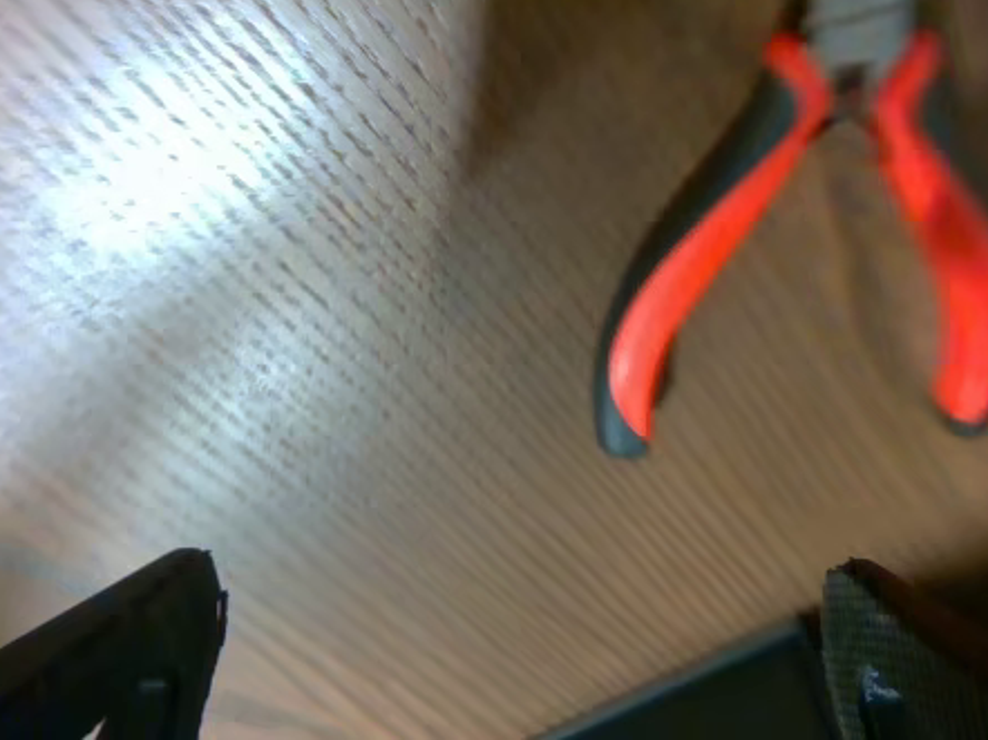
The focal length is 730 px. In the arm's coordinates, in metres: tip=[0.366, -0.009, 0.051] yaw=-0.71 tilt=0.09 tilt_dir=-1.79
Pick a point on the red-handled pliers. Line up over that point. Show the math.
Red-handled pliers: at (861, 70)
Going straight down, the gripper lands at: (509, 352)
Gap right in the picture ≈ 0.053 m
Gap up in the picture ≈ 0.058 m
Picture right, in the arm's axes = (cos(yaw), sin(yaw)) = (cos(-0.71), sin(-0.71)) = (0.758, -0.652)
Picture up, in the arm's axes = (-sin(yaw), cos(yaw)) = (0.652, 0.758)
Move = gap right * picture right + gap up * picture up = 0.053 * (0.758, -0.652) + 0.058 * (0.652, 0.758) = (0.078, 0.009) m
Target = tip + move = (0.366, -0.009) + (0.078, 0.009) = (0.444, 0.000) m
Distance to move = sqrt(0.078^2 + 0.009^2) = 0.079 m
Already lined up (within 0.02 m)? 0.079 >= 0.02, so no
